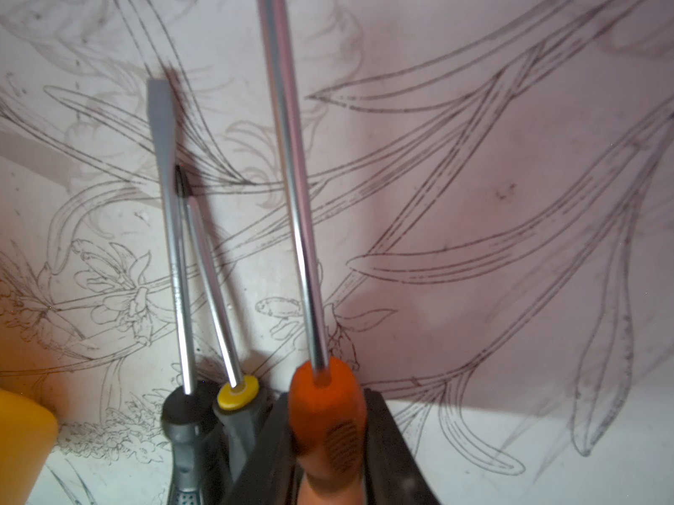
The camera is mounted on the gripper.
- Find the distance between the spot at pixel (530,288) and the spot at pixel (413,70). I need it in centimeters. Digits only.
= 6.2
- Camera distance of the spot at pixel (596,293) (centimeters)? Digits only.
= 7.7
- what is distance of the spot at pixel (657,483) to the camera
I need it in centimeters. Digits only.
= 9.4
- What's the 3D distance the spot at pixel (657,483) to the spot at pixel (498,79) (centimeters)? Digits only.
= 12.6
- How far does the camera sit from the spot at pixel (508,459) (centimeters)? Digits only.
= 10.2
